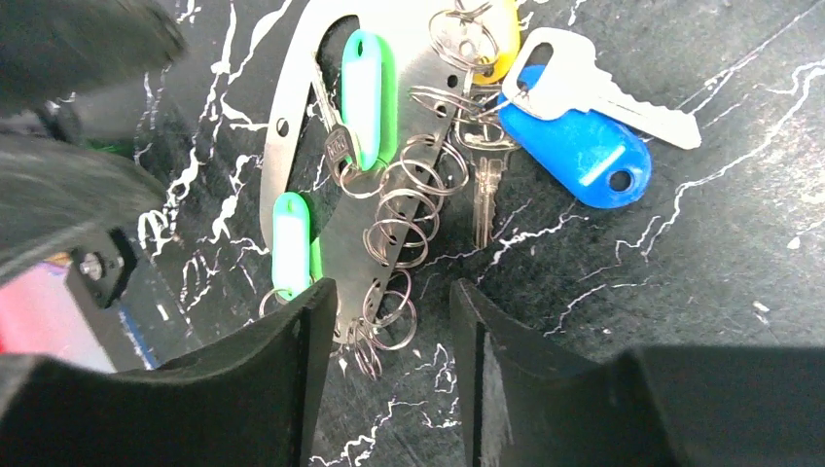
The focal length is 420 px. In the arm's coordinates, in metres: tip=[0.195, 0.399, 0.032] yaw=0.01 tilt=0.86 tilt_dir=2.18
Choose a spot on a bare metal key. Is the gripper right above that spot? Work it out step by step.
Bare metal key: at (341, 148)
Spot straight below the gripper: (414, 276)
Offset right in the image ≈ -0.027 m
Offset up in the image ≈ 0.048 m
Image right, in the arm's axes = (cos(yaw), sin(yaw)) = (cos(0.01), sin(0.01)) = (1.000, 0.010)
Image up, in the arm's axes = (-sin(yaw), cos(yaw)) = (-0.010, 1.000)
Move = offset right × image right + offset up × image up = -0.027 × (1.000, 0.010) + 0.048 × (-0.010, 1.000) = (-0.027, 0.048) m
Target = tip + move = (0.195, 0.399) + (-0.027, 0.048) = (0.168, 0.447) m
Distance to move = √((-0.027)² + 0.048²) = 0.055 m
Lined up (within 0.02 m)? 0.055 ≥ 0.02, so no
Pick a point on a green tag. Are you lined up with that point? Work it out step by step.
Green tag: at (290, 211)
Spot straight below the gripper: (414, 276)
Offset right in the image ≈ -0.060 m
Offset up in the image ≈ 0.022 m
Image right, in the arm's axes = (cos(yaw), sin(yaw)) = (cos(0.01), sin(0.01)) = (1.000, 0.010)
Image up, in the arm's axes = (-sin(yaw), cos(yaw)) = (-0.010, 1.000)
Move = offset right × image right + offset up × image up = -0.060 × (1.000, 0.010) + 0.022 × (-0.010, 1.000) = (-0.060, 0.021) m
Target = tip + move = (0.195, 0.399) + (-0.060, 0.021) = (0.135, 0.420) m
Distance to move = √((-0.060)² + 0.021²) = 0.064 m
Lined up (within 0.02 m)? 0.064 ≥ 0.02, so no
